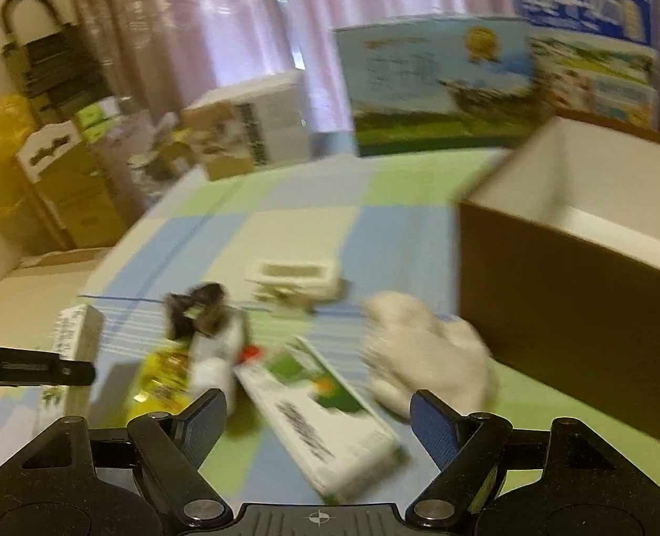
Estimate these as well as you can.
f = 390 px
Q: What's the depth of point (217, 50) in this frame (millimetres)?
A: Roughly 1399 mm
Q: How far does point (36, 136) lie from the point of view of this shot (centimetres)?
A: Roughly 111.6 cm
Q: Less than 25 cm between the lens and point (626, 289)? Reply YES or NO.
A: YES
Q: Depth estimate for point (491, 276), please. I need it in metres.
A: Roughly 0.222 m
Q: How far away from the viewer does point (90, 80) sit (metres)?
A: Roughly 1.526 m
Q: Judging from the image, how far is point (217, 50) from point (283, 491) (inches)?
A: Roughly 64.5 in
